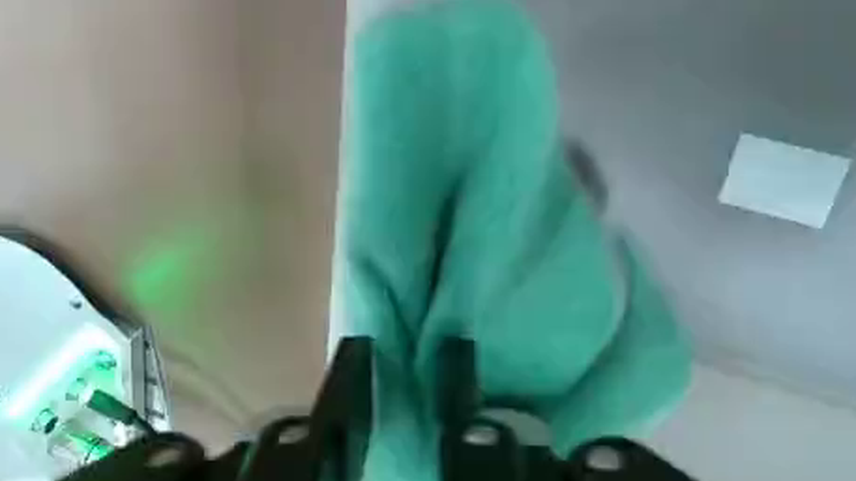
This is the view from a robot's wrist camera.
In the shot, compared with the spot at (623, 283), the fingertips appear lower.
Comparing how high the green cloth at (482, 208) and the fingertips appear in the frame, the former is higher.
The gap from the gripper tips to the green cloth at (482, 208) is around 1.6 in.
